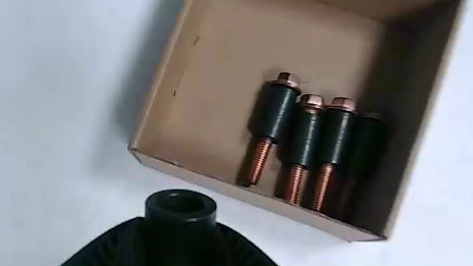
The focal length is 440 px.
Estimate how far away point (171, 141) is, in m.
0.297
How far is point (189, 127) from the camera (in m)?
0.298
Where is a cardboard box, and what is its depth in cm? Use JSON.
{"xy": [263, 24], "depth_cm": 30.5}
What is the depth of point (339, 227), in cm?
24.8
